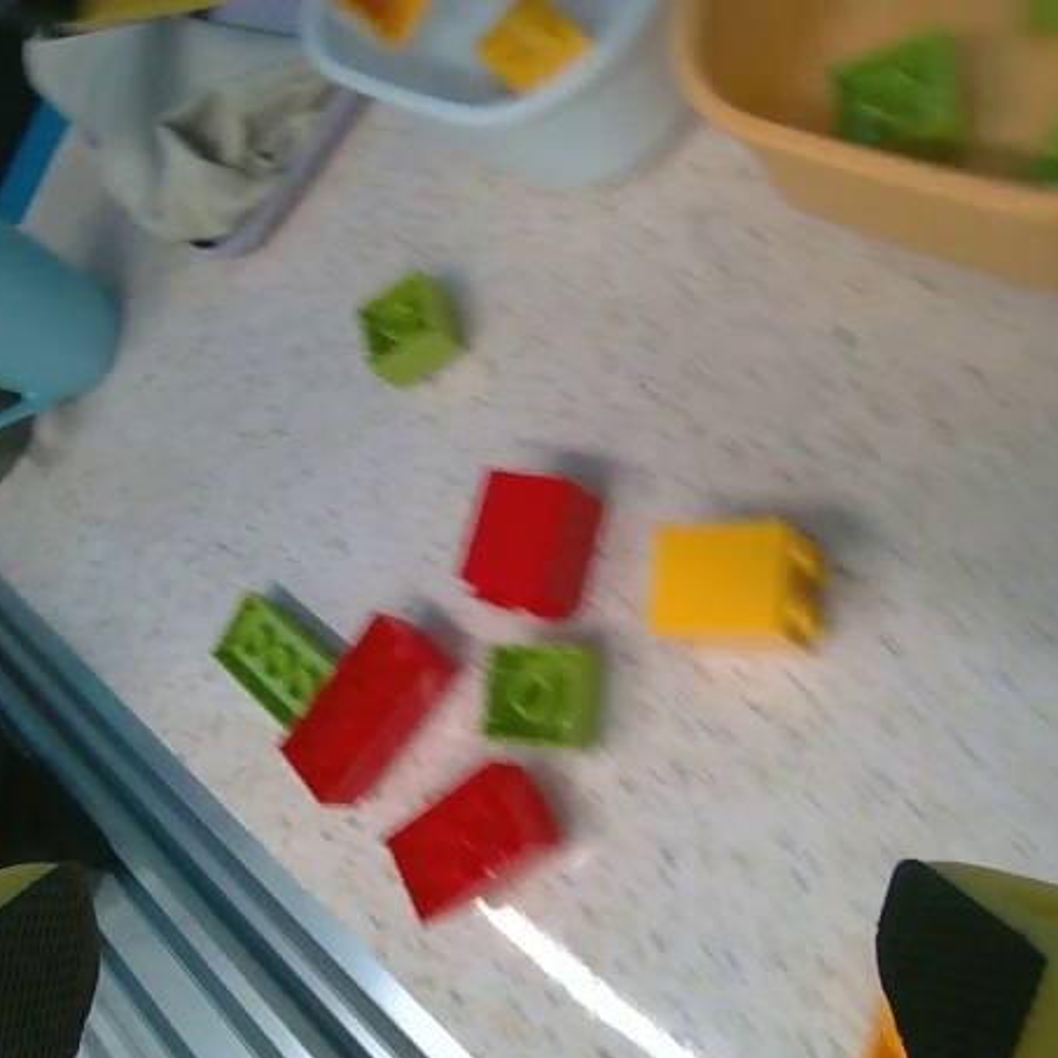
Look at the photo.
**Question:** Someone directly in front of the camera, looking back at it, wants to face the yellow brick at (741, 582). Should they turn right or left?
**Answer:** left

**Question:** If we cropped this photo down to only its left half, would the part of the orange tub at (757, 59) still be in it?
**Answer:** no

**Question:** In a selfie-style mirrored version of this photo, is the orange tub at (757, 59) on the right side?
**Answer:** no

